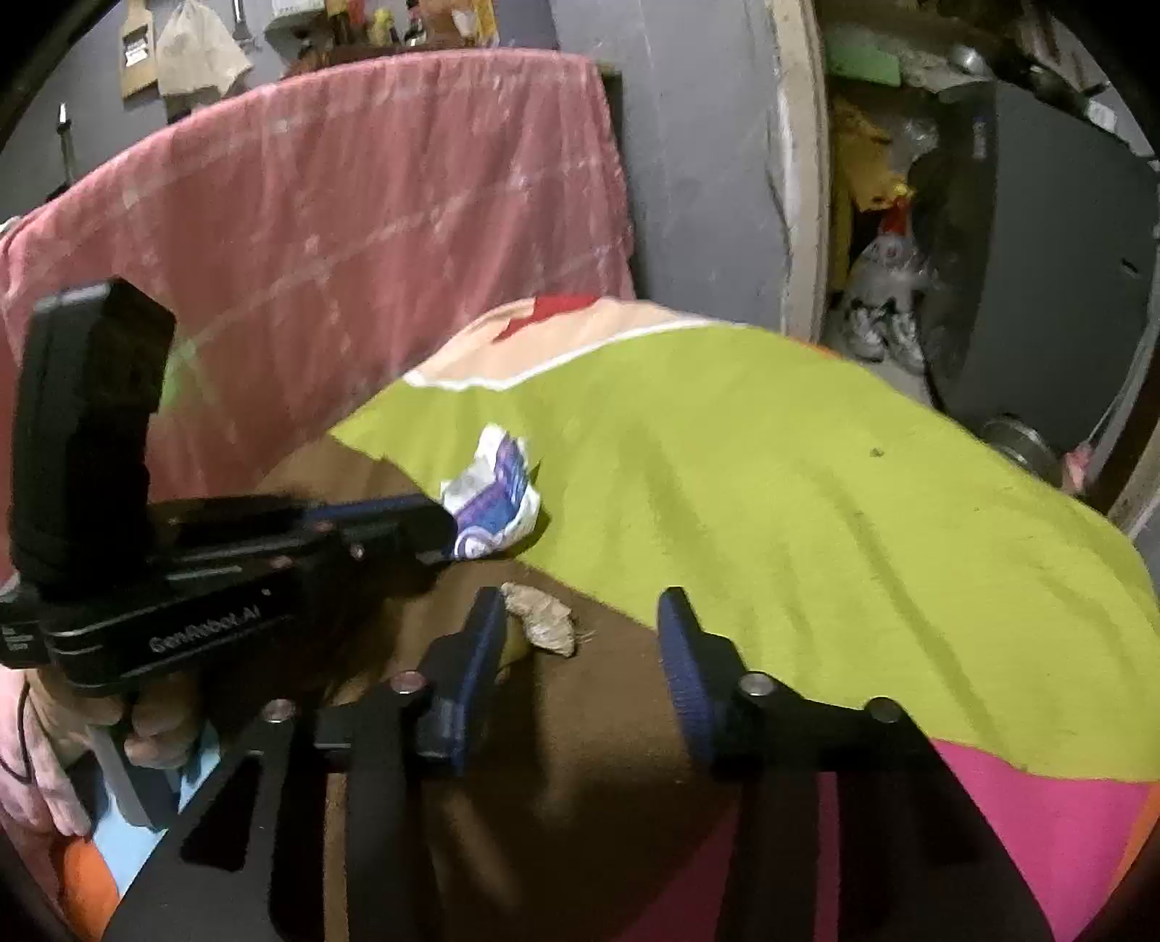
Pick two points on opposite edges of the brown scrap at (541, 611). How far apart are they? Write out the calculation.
Physical size ~ 1.7 cm
Opposite edges: (527, 642), (550, 594)
Size in the image = sqrt((550 - 527)**2 + (642 - 594)**2) = 53 px
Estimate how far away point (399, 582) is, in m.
0.152
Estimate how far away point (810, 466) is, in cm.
15.7
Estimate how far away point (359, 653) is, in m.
0.134
